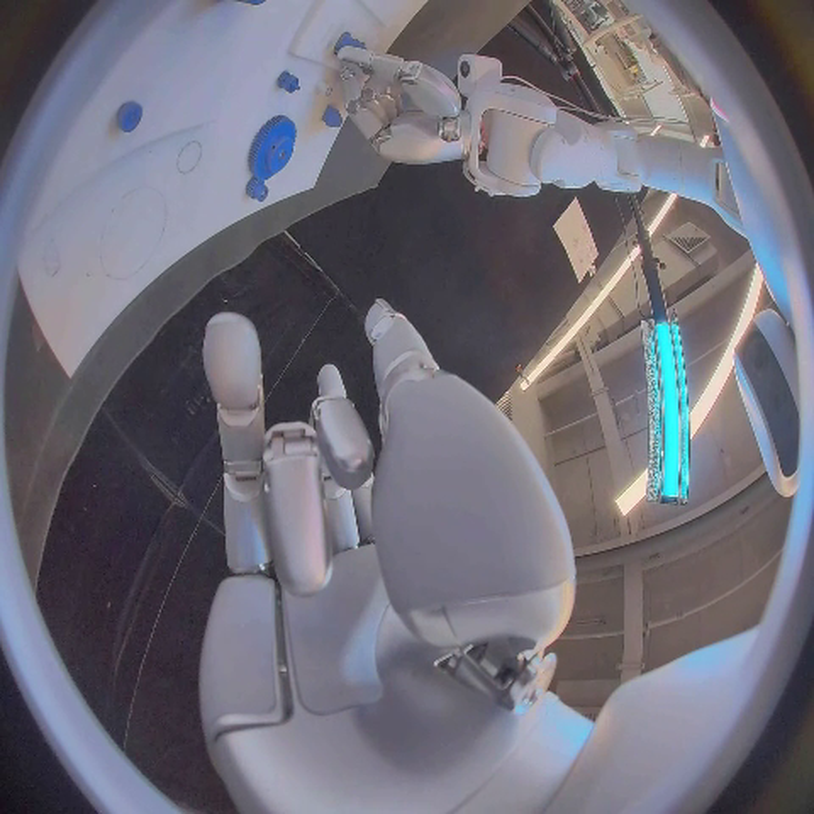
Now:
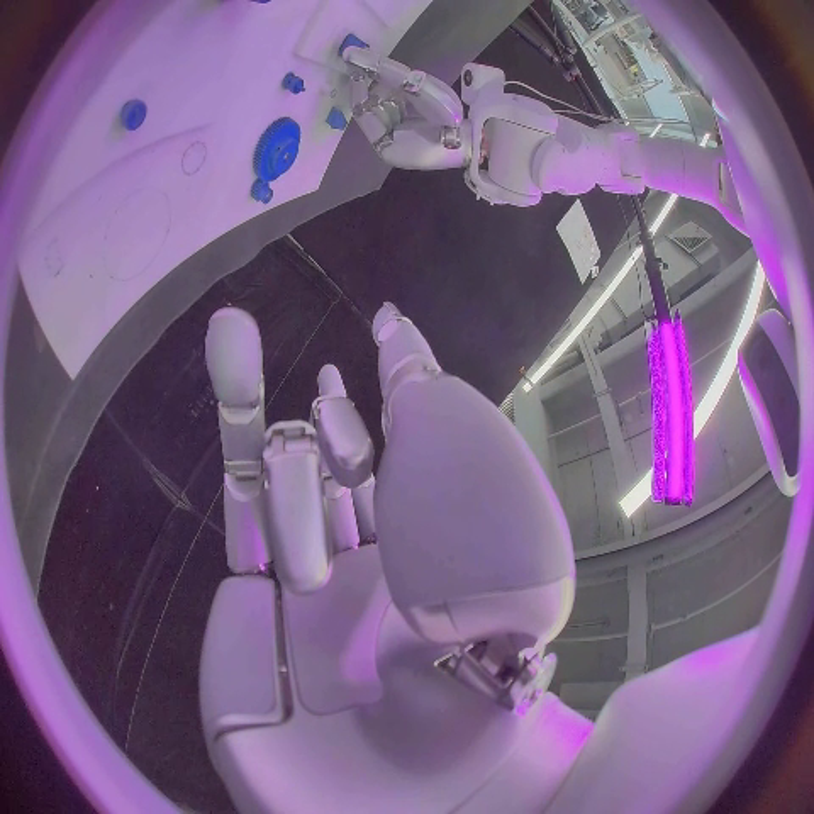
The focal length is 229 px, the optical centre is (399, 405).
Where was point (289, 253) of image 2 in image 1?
[285, 250]
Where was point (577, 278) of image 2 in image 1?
[574, 277]
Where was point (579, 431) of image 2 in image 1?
[575, 429]
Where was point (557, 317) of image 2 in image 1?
[553, 316]
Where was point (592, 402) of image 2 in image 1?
[589, 401]
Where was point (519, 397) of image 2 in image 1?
[516, 396]
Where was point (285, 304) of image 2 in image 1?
[282, 301]
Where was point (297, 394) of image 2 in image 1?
[294, 389]
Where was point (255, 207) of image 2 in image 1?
[250, 205]
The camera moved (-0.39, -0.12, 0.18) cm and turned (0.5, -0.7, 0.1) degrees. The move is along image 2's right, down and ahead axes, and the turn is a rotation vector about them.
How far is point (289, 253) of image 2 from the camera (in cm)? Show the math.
Same point in image 1: (285, 250)
Lens distortion: too large to triangulate
Estimated depth ≈ 74.9 cm
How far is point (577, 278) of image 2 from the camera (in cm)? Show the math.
Same point in image 1: (574, 277)
Lens distortion: too large to triangulate
Estimated depth ≈ 91.6 cm
